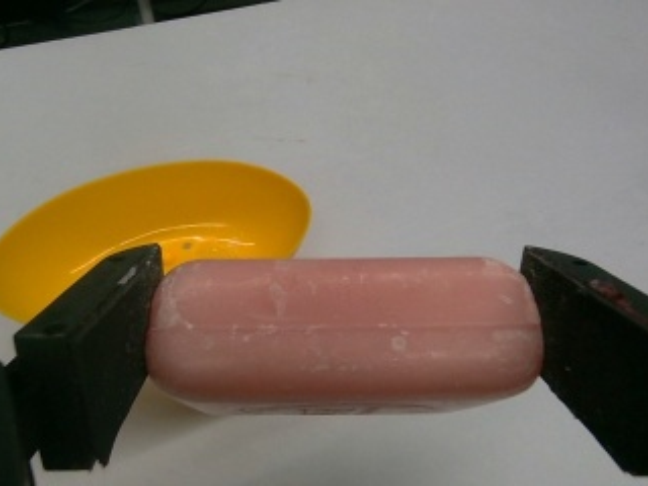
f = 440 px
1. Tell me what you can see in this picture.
I can see a pink bar of soap held between two dark gripper jaws, with a shiny yellow oval dish on a white surface behind it.
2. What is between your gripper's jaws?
A pink bar of soap
3. what depth is point (547, 136) at
Report lengths in mm.
320 millimetres
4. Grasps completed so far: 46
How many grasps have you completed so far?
46 grasps
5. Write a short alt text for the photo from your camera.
A robot gripper holds a pink bar of soap above a white surface, with a yellow dish behind it.
